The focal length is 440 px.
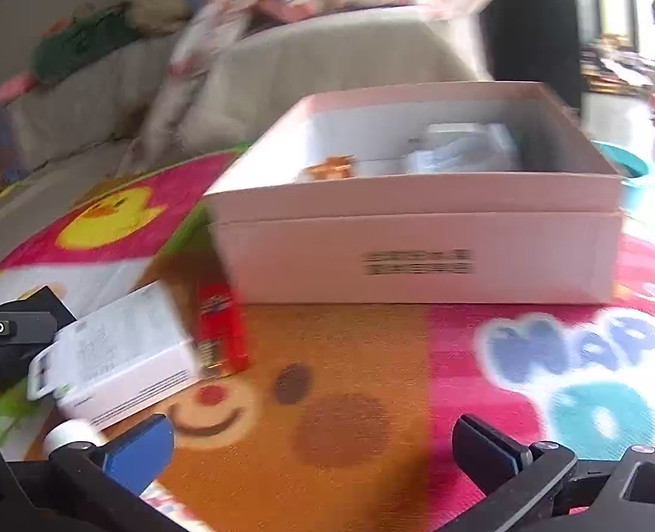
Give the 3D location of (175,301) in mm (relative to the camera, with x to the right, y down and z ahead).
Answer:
(-93, 21, 260)

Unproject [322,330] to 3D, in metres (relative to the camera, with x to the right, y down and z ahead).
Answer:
(-0.003, 0.031, 0.215)

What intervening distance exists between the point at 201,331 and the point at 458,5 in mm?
568

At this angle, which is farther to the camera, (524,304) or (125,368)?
(524,304)

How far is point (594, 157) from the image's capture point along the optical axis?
192 millimetres

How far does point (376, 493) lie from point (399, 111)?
0.30m

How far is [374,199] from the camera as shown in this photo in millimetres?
191

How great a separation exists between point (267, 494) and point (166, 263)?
0.20 meters

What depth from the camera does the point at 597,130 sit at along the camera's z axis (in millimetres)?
1900

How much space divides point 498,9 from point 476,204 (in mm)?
852

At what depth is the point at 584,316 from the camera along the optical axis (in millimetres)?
187

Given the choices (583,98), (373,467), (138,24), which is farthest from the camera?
(138,24)

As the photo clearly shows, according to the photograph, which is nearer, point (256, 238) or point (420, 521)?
point (420, 521)

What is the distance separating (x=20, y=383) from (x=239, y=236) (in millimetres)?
169

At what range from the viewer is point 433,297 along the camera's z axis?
0.696 ft

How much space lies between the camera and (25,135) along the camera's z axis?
1217 mm

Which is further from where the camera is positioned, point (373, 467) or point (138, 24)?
point (138, 24)

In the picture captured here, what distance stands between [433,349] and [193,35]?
554 mm

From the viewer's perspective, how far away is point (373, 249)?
0.669 feet

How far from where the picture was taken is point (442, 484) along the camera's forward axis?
0.14 meters

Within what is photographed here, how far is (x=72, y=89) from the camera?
3.663 feet

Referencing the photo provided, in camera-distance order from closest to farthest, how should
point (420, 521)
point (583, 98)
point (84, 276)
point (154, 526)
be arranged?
1. point (154, 526)
2. point (420, 521)
3. point (84, 276)
4. point (583, 98)

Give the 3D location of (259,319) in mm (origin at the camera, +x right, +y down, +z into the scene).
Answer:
(-36, 28, 231)
